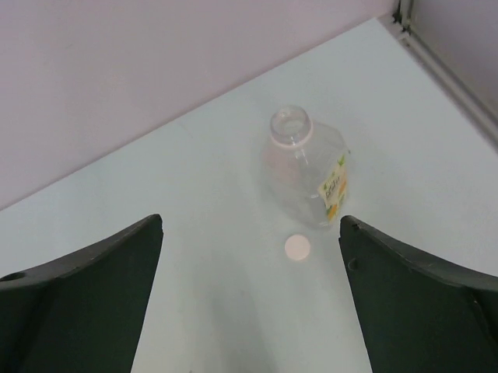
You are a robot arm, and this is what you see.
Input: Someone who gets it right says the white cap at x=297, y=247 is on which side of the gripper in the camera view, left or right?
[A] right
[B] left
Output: A
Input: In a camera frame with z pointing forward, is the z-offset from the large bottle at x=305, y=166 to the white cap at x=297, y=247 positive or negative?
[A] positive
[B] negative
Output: A
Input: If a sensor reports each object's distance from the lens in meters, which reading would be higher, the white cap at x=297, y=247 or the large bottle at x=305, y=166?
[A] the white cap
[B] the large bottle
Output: A
